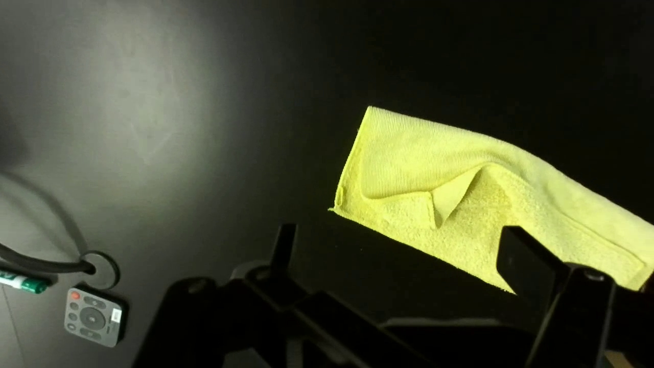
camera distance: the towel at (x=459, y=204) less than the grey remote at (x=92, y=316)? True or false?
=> true
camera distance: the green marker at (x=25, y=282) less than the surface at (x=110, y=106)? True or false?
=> false
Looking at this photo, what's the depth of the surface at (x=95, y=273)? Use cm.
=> Looks like 52.2 cm.
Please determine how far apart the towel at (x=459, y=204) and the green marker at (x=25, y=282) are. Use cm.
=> 59.1 cm or so.
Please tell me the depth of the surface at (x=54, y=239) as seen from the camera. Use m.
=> About 0.516 m.
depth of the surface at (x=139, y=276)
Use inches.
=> That's 20.4 in.
